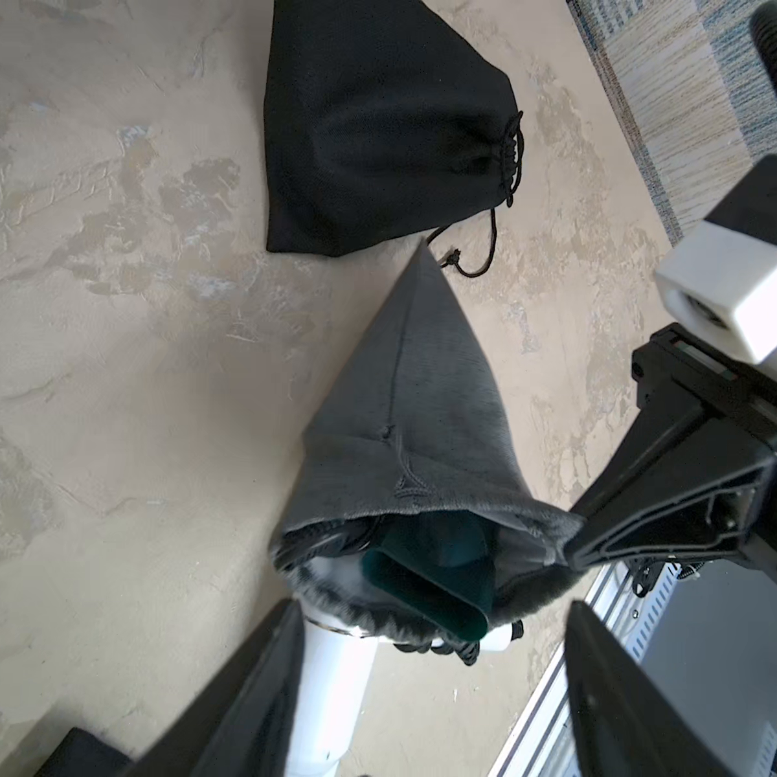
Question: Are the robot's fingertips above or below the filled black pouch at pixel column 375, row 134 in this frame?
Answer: below

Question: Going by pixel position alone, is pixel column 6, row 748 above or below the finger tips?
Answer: below

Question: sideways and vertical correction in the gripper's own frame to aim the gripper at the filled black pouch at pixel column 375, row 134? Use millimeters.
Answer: left by 42 mm; up by 92 mm

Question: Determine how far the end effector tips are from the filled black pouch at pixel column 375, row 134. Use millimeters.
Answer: about 290 mm

